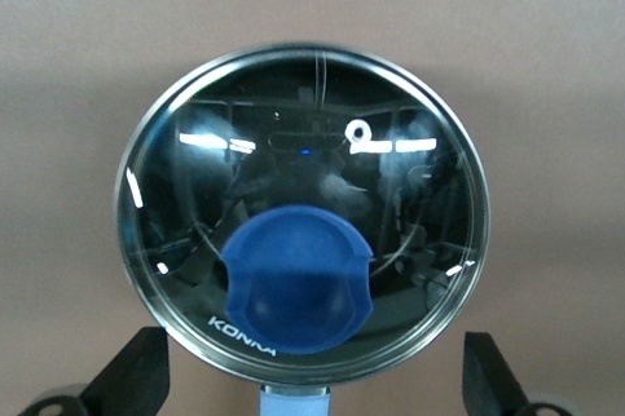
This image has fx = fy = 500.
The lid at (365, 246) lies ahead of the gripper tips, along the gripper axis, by 21 mm.
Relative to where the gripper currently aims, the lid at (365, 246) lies 17 mm right and 33 mm up.
